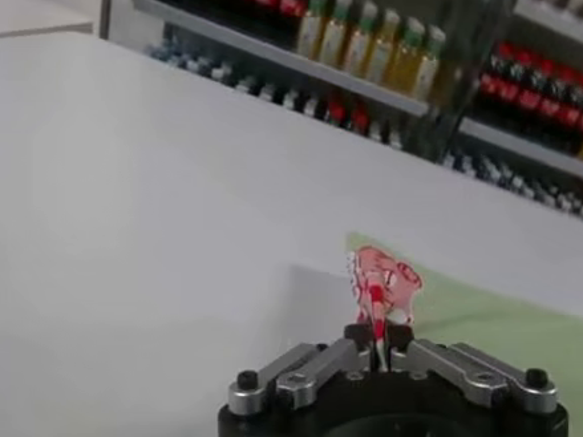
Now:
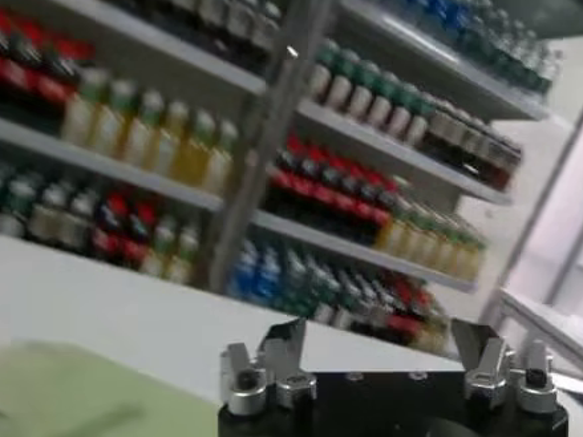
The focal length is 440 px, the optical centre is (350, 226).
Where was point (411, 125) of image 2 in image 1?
out of view
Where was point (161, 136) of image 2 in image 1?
[376, 43]
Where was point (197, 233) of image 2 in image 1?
[402, 138]
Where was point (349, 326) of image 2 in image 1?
hidden
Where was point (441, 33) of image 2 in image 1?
out of view
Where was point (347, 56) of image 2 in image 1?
out of view
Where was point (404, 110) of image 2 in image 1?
out of view
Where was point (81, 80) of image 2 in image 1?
out of view
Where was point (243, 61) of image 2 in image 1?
out of view
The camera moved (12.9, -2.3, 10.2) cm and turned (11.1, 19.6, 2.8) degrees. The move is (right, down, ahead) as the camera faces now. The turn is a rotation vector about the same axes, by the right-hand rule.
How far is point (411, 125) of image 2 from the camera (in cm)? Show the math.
Same point in image 1: out of view, so can't triangulate
Estimated depth ≈ 146.1 cm
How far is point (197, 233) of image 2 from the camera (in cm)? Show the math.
Same point in image 1: (402, 138)
Lens distortion: small
With the camera's turn undone = (402, 138) rotated by (-11.1, -19.6, -2.8) degrees = (247, 226)
Disparity in x = 247 - 197 = 50 px
Pixels from centre = 247 - 350 = -103 px
Depth = (focal length * move right - pixels from centre * move ahead) / disparity = (440 * 12.9 - (-103) * 10.2) / 50 = (5676 - (-1050.6)) / 50 = 6726.6 / 50 = 134.5 cm
